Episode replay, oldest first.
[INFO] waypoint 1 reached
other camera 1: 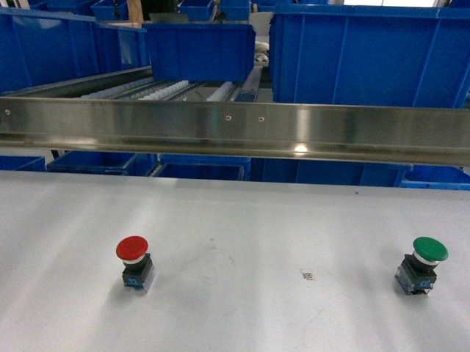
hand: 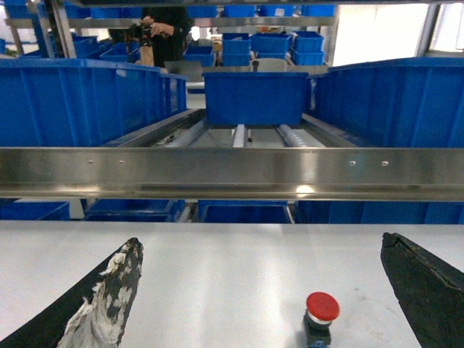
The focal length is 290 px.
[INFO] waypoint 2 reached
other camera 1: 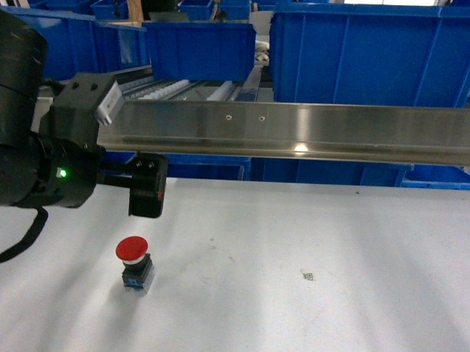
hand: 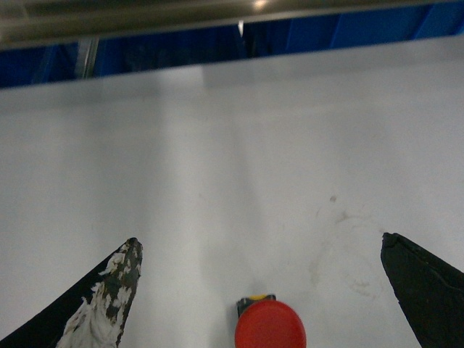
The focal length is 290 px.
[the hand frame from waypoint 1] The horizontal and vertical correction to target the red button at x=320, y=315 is 0.085 m right and 0.228 m down.
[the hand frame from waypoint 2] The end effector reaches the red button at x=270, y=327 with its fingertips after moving 0.008 m right, 0.071 m down and 0.016 m forward.
